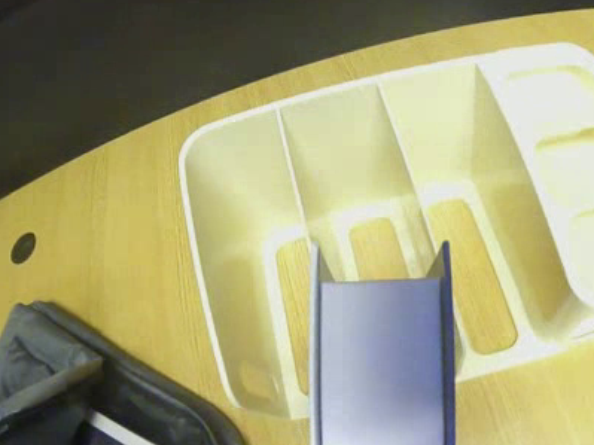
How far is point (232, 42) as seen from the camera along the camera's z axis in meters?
0.568

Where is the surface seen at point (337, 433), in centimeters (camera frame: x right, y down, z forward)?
(0.9, 6.4, 11.6)

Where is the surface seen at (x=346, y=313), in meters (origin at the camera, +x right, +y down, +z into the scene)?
(0.014, 0.029, 0.133)

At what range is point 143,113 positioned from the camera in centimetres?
67.3

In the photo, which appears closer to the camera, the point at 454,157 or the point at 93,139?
the point at 454,157

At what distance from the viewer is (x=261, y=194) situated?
0.458 m

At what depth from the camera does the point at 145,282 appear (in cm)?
55.4

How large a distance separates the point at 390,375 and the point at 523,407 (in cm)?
30.9

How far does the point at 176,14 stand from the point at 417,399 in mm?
535

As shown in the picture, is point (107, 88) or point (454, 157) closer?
point (454, 157)

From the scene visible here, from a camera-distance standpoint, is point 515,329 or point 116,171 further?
point 116,171

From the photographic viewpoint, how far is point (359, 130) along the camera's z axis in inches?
15.65

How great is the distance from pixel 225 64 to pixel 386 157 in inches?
12.08

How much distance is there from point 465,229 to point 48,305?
515 mm

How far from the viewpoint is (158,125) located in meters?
0.703

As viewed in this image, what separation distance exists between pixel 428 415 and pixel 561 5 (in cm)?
68.0

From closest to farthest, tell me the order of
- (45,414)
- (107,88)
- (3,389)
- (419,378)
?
(419,378) → (45,414) → (3,389) → (107,88)

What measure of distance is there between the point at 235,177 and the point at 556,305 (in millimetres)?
294

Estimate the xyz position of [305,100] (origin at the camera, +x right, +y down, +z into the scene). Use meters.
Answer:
(0.005, -0.108, 0.362)

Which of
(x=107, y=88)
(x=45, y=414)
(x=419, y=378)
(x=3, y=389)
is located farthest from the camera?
(x=107, y=88)

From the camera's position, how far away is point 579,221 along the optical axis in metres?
0.281

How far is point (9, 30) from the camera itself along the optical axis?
43.7cm

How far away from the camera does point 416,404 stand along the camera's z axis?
0.115 m
